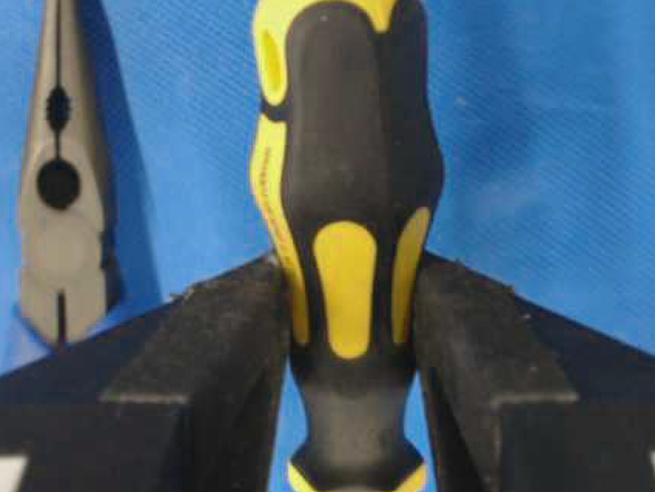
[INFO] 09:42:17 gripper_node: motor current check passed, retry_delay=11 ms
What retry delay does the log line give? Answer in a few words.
11 ms
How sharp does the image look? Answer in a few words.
Slightly blurry and soft
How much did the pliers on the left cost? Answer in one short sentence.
The photo can't show what the pliers cost.
How far off is the screwdriver at (342, 236) from the spot at (483, 326)?
2 cm
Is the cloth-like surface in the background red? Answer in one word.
No
